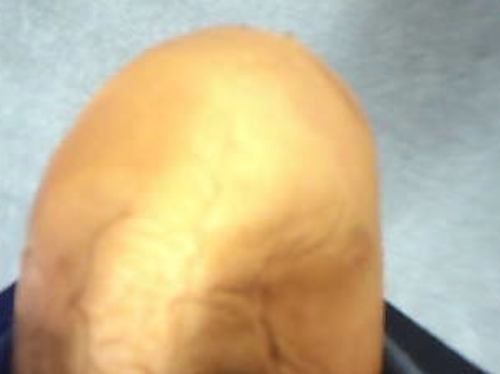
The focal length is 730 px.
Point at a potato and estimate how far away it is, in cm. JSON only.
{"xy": [201, 284], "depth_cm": 8.7}
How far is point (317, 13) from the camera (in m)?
0.28
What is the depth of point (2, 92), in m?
0.29
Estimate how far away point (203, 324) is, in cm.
8.7
